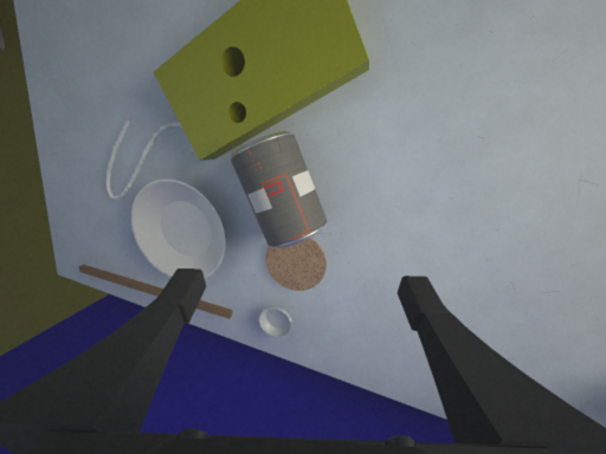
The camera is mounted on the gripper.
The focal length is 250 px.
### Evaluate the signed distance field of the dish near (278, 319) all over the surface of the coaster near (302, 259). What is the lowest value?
0.032 meters

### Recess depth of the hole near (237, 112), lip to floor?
0.030 meters

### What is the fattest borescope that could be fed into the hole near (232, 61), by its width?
0.027 meters

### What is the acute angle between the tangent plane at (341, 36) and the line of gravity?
90°

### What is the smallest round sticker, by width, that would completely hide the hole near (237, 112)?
0.021 meters

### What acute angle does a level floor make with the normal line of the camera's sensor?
68°

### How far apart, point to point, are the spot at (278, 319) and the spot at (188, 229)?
0.189 meters

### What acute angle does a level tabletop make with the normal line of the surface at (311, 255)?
90°

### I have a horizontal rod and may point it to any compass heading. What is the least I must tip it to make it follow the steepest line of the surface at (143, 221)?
34°

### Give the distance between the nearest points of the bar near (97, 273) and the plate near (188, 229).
0.046 meters

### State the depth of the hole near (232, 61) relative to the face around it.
0.028 meters

